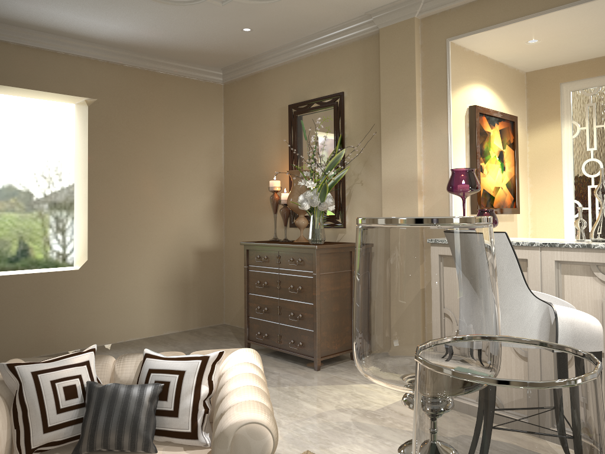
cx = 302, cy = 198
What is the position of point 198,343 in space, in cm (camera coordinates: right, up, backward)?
(-83, -115, -416)

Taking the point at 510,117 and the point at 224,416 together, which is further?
the point at 510,117

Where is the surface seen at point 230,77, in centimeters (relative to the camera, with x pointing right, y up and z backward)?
(-67, 112, -485)

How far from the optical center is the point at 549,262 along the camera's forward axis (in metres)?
2.32

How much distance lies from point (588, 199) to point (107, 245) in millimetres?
3596

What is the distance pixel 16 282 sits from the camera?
12.2 ft

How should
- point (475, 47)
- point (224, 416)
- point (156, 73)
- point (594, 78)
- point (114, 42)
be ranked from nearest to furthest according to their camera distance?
point (224, 416) < point (475, 47) < point (594, 78) < point (114, 42) < point (156, 73)

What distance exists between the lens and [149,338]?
14.3ft

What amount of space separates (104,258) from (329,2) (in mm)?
2576

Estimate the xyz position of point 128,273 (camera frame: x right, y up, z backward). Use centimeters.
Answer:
(-142, -61, -428)

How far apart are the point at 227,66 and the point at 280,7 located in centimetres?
149

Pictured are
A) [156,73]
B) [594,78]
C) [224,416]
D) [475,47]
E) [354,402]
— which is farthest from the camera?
[156,73]

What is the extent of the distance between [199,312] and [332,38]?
263 cm

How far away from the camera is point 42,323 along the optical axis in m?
3.82

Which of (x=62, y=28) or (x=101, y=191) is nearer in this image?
(x=62, y=28)

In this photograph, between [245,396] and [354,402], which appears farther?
[354,402]

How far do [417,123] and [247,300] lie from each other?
5.86 feet

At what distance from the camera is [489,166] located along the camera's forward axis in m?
3.43

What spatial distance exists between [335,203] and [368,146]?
1.60 feet

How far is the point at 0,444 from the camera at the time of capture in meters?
1.34

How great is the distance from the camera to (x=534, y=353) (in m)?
0.76

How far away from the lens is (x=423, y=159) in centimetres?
334

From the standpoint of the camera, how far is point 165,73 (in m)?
4.57
